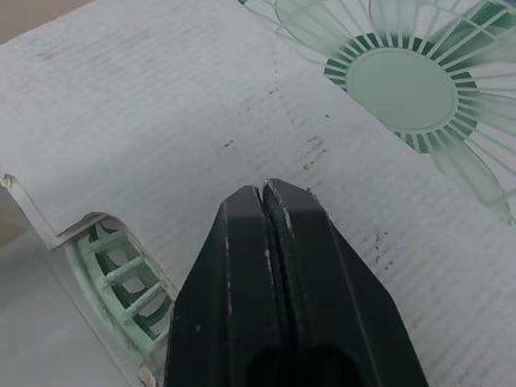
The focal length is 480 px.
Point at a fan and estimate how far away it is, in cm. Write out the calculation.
Location: (122, 289)
Edge pixels: (83, 232), (161, 342)
Apparent size = sqrt((161 - 83)**2 + (342 - 232)**2) = 135 px
Real size ~ 2.9 cm
Distance from the camera = focal length * real size / apparent size = 480 * 2.9 / 135 = 10.3 cm
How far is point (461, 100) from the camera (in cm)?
12.6
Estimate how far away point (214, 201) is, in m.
0.108
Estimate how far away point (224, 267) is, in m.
0.069
